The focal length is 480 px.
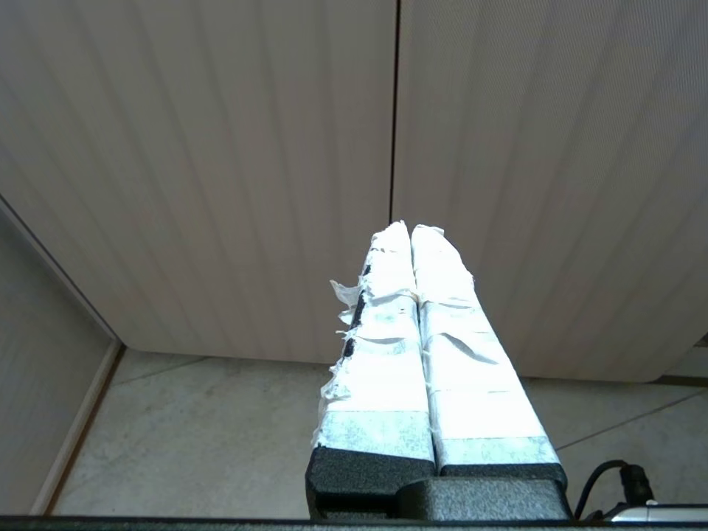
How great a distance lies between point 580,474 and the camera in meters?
0.70

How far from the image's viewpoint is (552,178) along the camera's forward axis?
434 millimetres

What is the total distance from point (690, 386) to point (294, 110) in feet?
2.57

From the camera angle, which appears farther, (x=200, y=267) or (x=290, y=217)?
(x=200, y=267)

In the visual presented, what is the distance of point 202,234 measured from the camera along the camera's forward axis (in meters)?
0.55

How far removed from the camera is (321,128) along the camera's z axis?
1.369ft

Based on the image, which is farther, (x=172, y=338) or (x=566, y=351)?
(x=172, y=338)

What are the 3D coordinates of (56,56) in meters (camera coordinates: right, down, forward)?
(-0.236, -0.166, 0.388)

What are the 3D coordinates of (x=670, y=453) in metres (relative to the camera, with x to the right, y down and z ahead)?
(0.482, 0.287, 0.708)

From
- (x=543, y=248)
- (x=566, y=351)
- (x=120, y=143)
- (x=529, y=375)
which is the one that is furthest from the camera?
(x=529, y=375)

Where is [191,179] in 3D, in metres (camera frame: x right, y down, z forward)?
(-0.160, -0.085, 0.479)

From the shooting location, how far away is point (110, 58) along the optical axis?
385 millimetres

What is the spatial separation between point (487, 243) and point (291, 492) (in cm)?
46.5

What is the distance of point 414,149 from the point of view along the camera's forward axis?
0.42 meters

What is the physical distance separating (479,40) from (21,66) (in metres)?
0.37

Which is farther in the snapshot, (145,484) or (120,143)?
(145,484)

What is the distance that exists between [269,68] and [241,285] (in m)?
0.31

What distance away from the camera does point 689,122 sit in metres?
0.37

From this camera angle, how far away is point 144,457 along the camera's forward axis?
73.9cm

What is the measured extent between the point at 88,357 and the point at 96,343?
27mm

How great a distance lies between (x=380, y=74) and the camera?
0.37 metres

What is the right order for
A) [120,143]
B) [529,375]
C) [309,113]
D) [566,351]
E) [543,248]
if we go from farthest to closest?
[529,375]
[566,351]
[543,248]
[120,143]
[309,113]

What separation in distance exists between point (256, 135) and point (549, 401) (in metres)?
0.62
